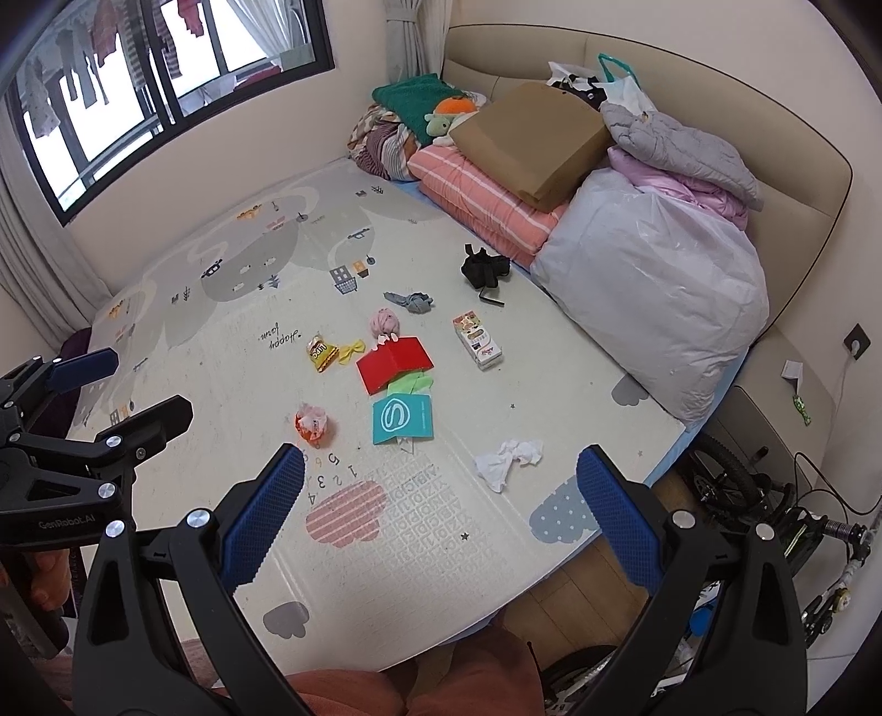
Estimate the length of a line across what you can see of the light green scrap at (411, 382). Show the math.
True size ≈ 8.8 cm
Endpoints: (388, 384), (432, 381)
Size in pixels = √((432 - 388)² + (384 - 381)²) = 44 px
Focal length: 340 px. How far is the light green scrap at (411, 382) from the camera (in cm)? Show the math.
Depth = focal length · true size / size in pixels = 340 · 8.8 / 44 = 68.0 cm
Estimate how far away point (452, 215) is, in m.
1.009
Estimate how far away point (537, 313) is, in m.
0.762
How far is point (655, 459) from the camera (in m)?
0.539
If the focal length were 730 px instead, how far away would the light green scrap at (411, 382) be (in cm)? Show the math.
Depth = focal length · true size / size in pixels = 730 · 8.8 / 44 = 146.0 cm
